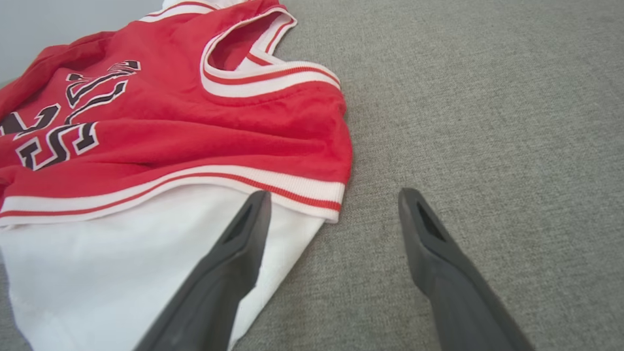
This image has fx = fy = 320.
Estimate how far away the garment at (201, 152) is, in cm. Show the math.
True span ~ 17.2 cm
Endpoints: (9, 286), (324, 68)
Span in pixels = sqrt((324 - 9)**2 + (286 - 68)**2) = 383 px
Distance from the camera = focal length * true span / span in pixels = 320 * 17.2 / 383 = 14.4 cm
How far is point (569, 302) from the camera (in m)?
0.106
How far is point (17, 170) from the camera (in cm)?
15.7
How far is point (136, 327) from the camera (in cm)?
12.3
